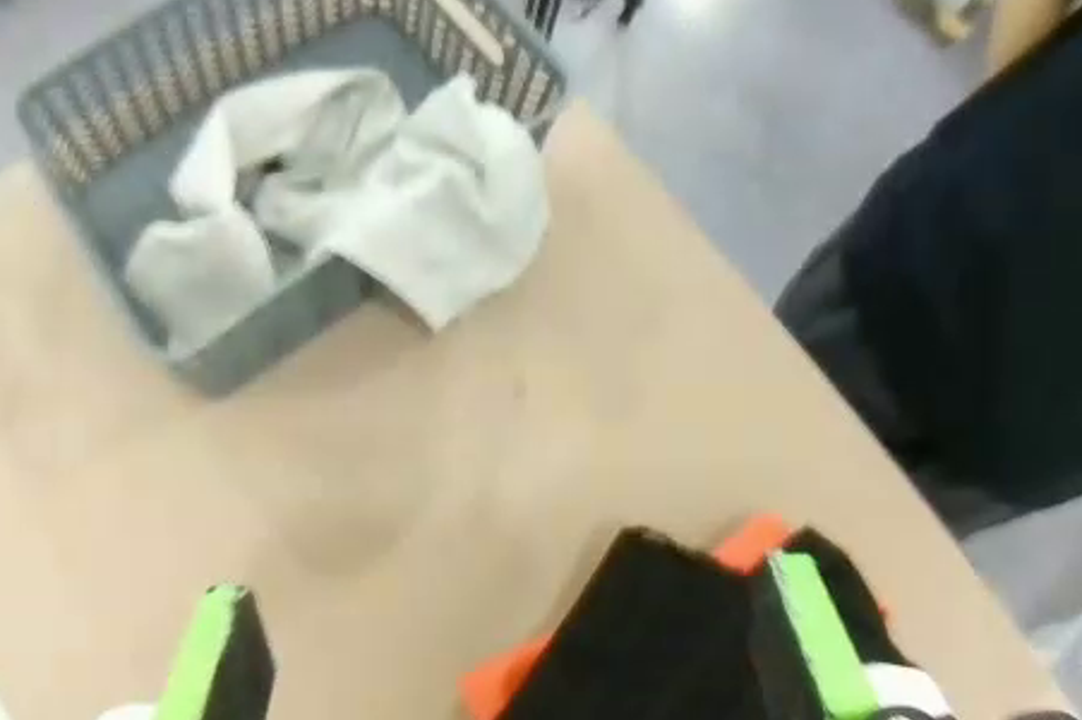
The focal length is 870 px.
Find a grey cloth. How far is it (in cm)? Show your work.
Pixel: (425, 200)
Edges: (180, 218), (543, 184)
Span in pixels = √((543 - 180)² + (218 - 184)²) = 365 px
Actual span ≈ 21.4 cm
Distance = focal length × actual span / span in pixels = 870 × 21.4 / 365 = 51.0 cm
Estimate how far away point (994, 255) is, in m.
0.593
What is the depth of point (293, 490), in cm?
54.0
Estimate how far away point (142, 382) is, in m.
0.542
